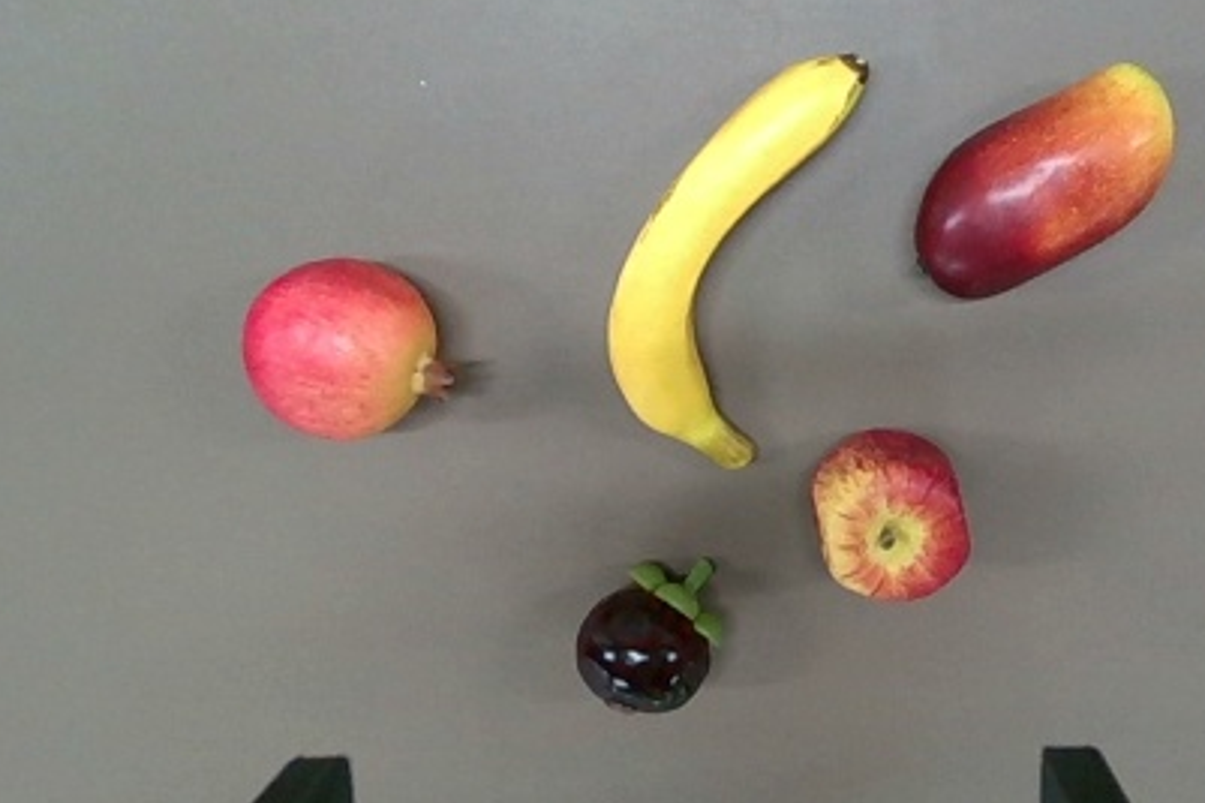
A grasp on the apple @ <890, 515> requires a jaw opening of about 6 cm.
The fruits @ <644, 651> lies at a distance from the banana @ <707, 239> of about 18 cm.
